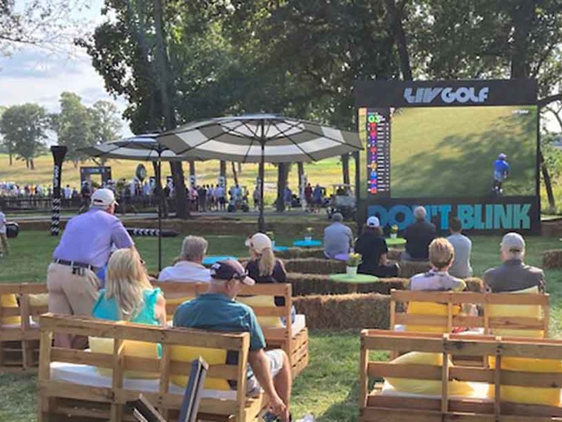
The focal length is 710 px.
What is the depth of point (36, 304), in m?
6.441
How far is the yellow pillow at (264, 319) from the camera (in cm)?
588.7
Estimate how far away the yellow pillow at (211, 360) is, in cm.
377.5
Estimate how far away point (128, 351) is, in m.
3.971
